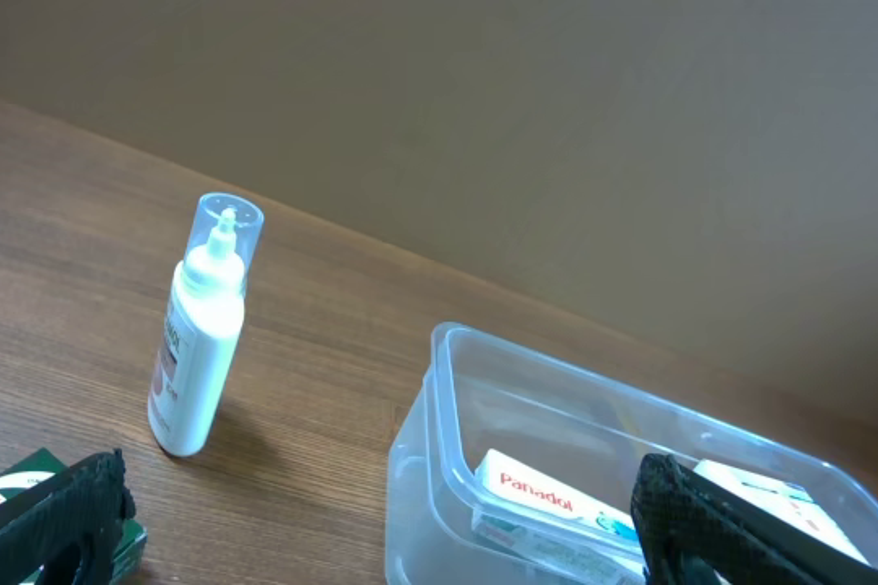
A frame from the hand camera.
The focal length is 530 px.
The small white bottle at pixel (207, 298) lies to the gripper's left.
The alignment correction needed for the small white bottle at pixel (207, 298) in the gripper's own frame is 8 centimeters left and 4 centimeters down.
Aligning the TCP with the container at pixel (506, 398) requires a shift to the right.
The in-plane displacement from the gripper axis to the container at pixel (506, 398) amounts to 8 centimeters right and 14 centimeters down.
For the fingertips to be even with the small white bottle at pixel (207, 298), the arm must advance 15 centimeters.
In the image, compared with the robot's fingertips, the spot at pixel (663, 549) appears lower.
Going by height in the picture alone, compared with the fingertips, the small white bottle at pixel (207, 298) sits higher.
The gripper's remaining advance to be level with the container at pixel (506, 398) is 21 centimeters.
